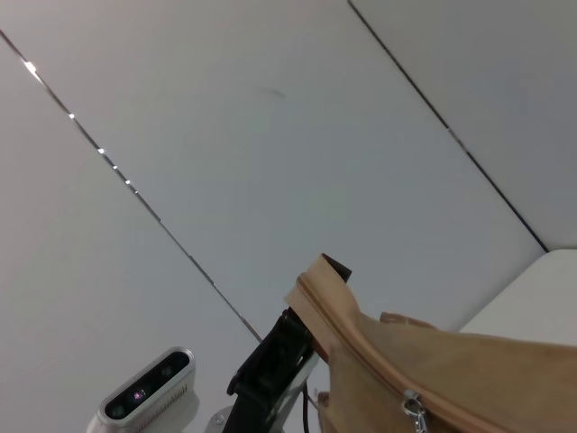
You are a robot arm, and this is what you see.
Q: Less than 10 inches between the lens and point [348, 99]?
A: No
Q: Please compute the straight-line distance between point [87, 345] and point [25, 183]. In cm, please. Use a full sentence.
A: The 3D distance between point [87, 345] and point [25, 183] comes to 22.3 centimeters.
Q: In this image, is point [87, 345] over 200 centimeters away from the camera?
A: No
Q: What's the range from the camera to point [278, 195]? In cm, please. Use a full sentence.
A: Point [278, 195] lies at roughly 75.3 centimeters from the camera.
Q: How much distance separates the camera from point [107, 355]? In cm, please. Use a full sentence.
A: The z-distance from the camera to point [107, 355] is 71.6 centimeters.
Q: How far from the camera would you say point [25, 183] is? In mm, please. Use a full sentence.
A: The distance from the camera to point [25, 183] is 705 millimeters.
